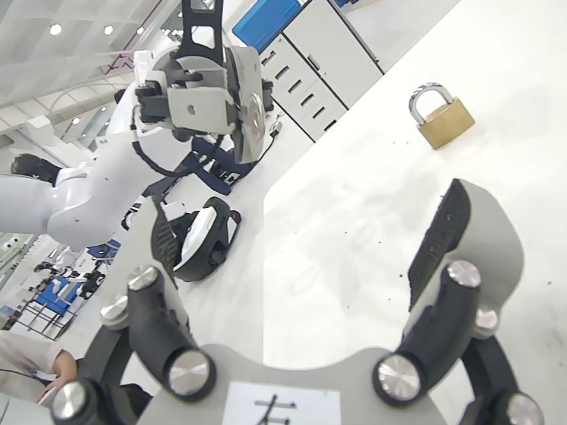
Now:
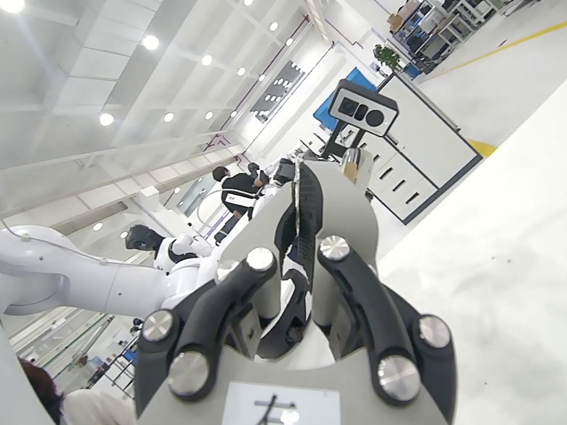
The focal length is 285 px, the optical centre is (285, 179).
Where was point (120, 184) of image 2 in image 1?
[0, 113]
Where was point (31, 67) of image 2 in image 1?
out of view
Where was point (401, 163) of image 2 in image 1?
[321, 89]
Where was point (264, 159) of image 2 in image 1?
hidden
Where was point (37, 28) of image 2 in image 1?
out of view
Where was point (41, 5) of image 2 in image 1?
out of view
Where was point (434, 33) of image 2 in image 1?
out of view
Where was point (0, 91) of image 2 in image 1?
out of view
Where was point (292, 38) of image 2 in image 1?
out of view
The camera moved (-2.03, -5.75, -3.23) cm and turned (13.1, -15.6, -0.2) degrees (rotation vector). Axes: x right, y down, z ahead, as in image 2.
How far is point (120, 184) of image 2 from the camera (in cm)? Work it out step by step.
In image 1: (0, 113)
Lens distortion: too large to triangulate
Depth ≈ 533.9 cm
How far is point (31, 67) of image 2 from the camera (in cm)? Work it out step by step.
In image 1: out of view, so can't triangulate
Depth ≈ 283.6 cm
